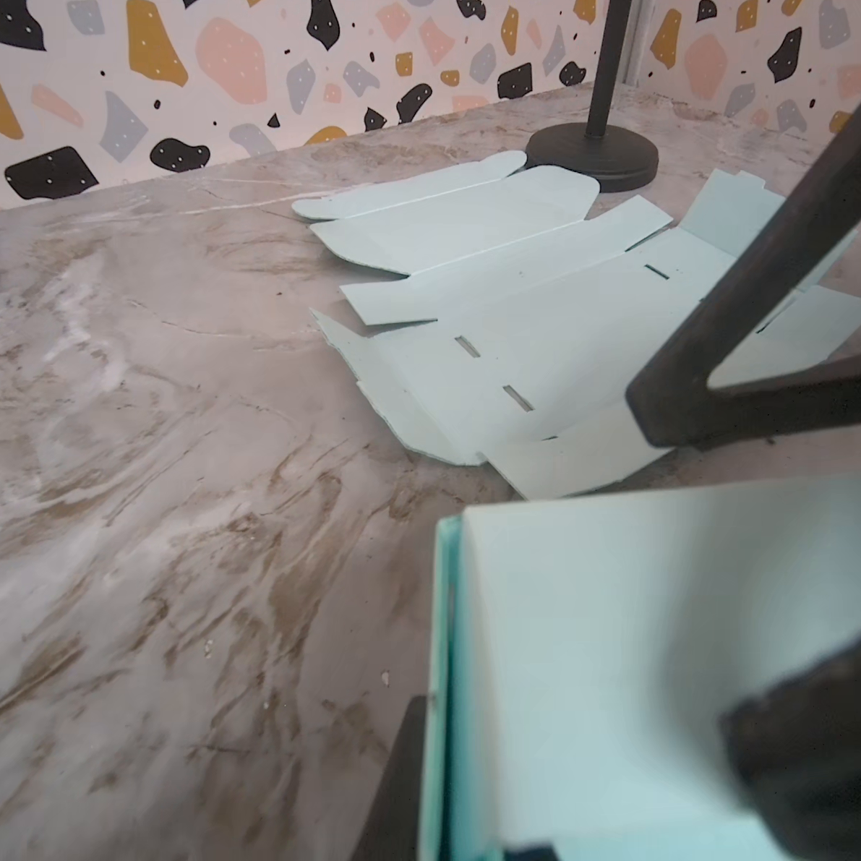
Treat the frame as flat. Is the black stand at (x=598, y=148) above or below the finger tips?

above

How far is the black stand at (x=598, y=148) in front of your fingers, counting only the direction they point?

40.5 cm

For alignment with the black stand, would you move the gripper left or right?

right

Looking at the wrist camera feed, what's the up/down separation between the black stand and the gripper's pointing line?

up by 11.5 cm

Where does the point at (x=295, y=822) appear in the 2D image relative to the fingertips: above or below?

below

